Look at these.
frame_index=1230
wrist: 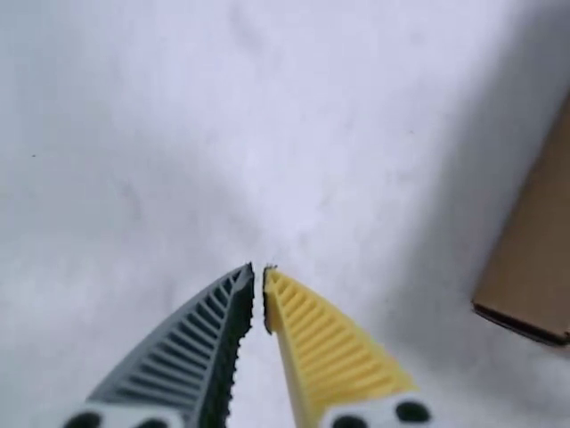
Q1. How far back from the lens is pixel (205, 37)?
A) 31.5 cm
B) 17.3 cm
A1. B)

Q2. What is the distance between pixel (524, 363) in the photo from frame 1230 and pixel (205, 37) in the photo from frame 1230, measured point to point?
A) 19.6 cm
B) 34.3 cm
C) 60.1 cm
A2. A)

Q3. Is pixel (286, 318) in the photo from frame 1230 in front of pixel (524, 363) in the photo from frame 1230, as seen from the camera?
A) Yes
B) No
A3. A)

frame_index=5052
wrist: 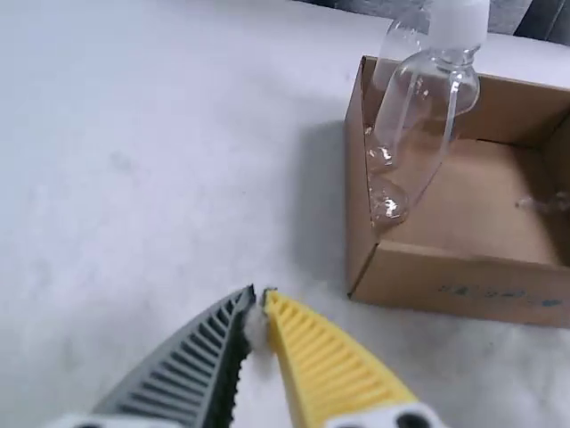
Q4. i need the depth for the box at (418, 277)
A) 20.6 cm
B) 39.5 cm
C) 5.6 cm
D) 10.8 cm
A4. A)

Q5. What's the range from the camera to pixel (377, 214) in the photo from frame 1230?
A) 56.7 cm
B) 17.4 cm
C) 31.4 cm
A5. B)

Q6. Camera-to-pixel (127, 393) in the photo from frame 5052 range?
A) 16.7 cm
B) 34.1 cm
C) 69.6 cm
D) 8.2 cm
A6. D)

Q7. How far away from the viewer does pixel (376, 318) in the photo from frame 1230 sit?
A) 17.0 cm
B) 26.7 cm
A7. A)

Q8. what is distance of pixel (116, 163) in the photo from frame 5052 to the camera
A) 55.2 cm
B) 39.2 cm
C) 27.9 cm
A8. C)

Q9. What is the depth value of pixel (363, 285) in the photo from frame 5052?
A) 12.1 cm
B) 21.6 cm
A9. B)

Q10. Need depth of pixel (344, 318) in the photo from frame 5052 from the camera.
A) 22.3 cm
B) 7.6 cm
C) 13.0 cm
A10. A)

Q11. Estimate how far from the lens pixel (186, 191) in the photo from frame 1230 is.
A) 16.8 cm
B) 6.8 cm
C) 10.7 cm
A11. A)

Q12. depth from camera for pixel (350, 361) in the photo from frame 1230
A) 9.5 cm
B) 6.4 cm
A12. A)

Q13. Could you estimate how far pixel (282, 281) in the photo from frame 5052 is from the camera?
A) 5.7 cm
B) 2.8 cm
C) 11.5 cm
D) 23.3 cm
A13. D)

